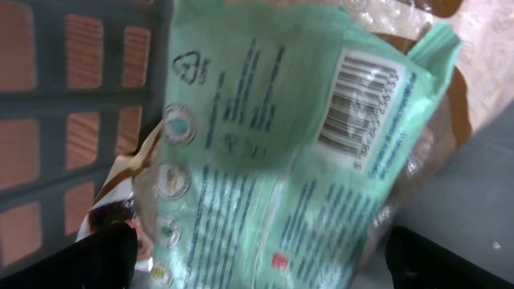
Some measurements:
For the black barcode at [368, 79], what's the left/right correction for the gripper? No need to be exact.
right by 1 in
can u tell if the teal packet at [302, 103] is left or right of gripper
right
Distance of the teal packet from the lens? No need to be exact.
3 in
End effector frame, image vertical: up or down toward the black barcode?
up
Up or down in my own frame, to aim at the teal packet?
up
